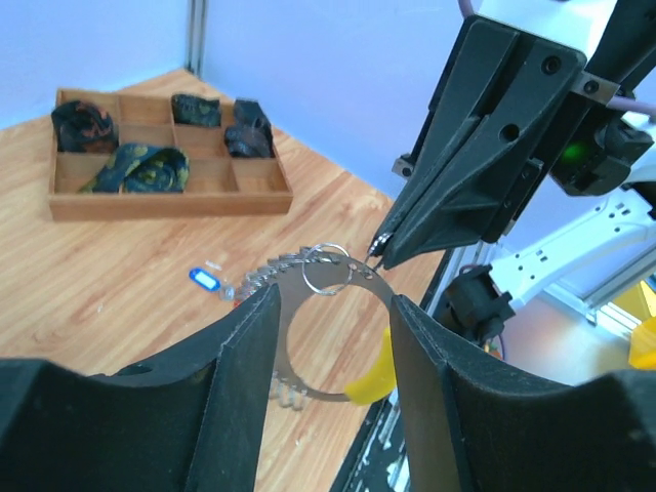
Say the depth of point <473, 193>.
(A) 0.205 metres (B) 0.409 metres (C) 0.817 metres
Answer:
A
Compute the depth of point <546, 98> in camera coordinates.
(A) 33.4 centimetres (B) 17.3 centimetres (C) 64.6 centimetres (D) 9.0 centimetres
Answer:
B
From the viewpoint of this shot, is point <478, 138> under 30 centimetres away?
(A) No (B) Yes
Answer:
B
